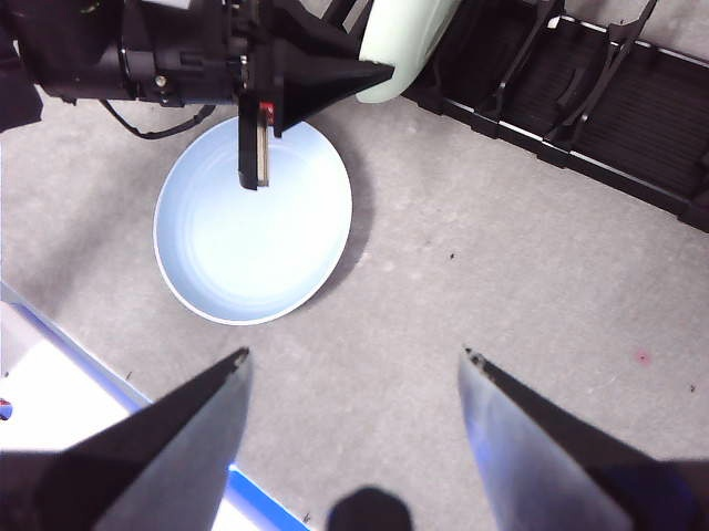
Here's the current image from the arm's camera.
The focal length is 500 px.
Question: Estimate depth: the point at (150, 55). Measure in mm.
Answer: Approximately 270 millimetres.

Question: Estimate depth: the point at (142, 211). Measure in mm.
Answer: Approximately 517 millimetres.

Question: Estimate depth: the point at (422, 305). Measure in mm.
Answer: Approximately 418 millimetres.

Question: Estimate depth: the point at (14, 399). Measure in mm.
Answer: Approximately 515 millimetres.

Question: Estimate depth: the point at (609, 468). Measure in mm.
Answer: Approximately 74 millimetres.

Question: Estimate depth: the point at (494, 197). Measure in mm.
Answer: Approximately 417 millimetres.

